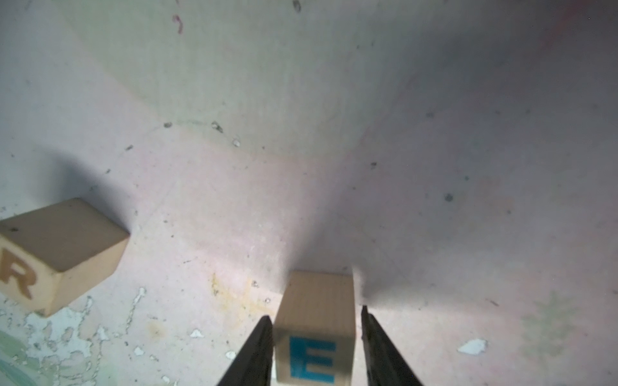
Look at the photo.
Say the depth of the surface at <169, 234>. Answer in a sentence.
Seen from the camera, the surface at <169, 234> lies at a depth of 103 millimeters.

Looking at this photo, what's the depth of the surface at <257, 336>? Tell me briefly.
The depth of the surface at <257, 336> is 79 millimeters.

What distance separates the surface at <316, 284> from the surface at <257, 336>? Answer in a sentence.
The actual distance between the surface at <316, 284> and the surface at <257, 336> is close to 28 millimeters.

